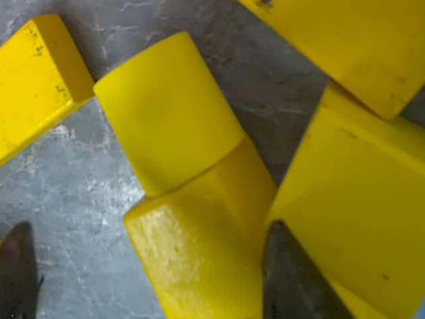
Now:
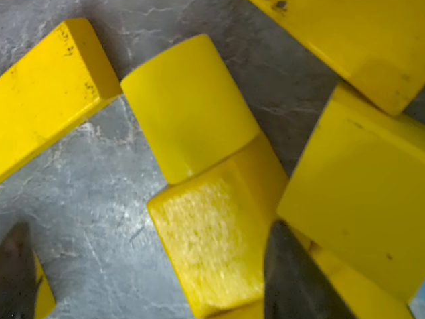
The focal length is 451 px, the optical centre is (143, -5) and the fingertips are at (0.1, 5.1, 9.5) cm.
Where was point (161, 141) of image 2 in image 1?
[139, 148]
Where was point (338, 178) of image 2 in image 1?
[331, 190]
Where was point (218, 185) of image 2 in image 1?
[200, 197]
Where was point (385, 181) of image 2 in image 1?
[381, 196]
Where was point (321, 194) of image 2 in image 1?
[313, 205]
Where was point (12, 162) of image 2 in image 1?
out of view
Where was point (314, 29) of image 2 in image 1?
[302, 27]
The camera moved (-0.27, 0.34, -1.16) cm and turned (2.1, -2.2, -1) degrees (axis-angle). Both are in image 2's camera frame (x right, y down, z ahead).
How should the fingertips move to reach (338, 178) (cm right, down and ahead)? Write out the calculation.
In image 1: (331, 190)
Lens distortion: small
Without the rotation = (331, 190) rotated by (-2.1, 2.2, 1) degrees = (351, 217)
Shift in y = 217 - 178 = 39 px
Pixels from centre = 217 - (-5) = 222 px
Depth = (focal length * move down - pixels from centre * move ahead) / shift = (451 * 0.34 - 222 * (-1.16)) / 39 = (153.34 - (-257.52)) / 39 = 410.86 / 39 = 10.5 cm
Right of the camera: about 4.5 cm
Down from the camera: about 4.0 cm
Offset = (right, down, depth) - fingertips = (4.5, 4.0, 10.5) - (0.1, 5.1, 9.5) = (4.4, -1.1, 1.0) cm
Between the fingers? maybe
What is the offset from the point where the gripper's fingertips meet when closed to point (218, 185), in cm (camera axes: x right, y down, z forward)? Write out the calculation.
In image 1: (200, 197)
Lens distortion: small
Without the rotation = (200, 197) rotated by (-2.1, 2.2, 1) degrees = (215, 220)
Shift in y = 220 - 185 = 35 px
Pixels from centre = 220 - (-5) = 225 px
Depth = (focal length * move down - pixels from centre * move ahead) / shift = (451 * 0.34 - 225 * (-1.16)) / 35 = (153.34 - (-261)) / 35 = 414.34 / 35 = 11.8 cm
Right of the camera: about 2.0 cm
Down from the camera: about 4.6 cm
Offset = (right, down, depth) - fingertips = (2.0, 4.6, 11.8) - (0.1, 5.1, 9.5) = (1.9, -0.5, 2.3) cm
Between the fingers? no
